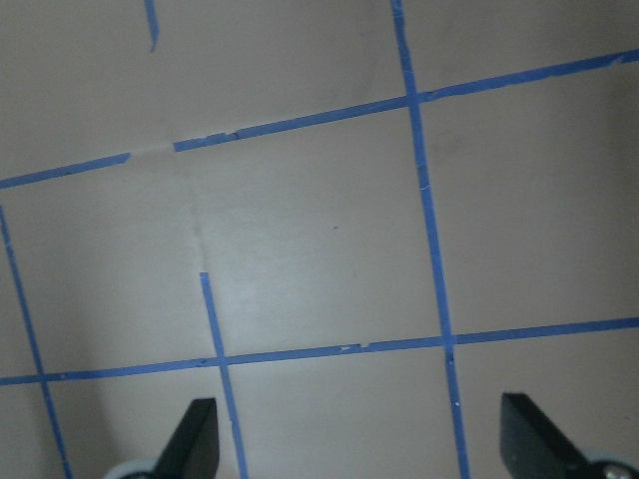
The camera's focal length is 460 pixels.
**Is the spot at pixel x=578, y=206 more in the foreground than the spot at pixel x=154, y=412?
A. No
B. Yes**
B.

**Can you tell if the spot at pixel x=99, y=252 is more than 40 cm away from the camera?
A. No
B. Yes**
B.

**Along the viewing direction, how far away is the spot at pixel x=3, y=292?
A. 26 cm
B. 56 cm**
B.

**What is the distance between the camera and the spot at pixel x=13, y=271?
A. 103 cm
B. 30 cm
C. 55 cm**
C.

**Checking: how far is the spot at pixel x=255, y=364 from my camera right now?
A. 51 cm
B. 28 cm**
A.

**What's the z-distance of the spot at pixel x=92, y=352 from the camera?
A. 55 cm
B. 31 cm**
A.

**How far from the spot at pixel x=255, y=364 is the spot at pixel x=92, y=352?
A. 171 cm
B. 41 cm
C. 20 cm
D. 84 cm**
C.

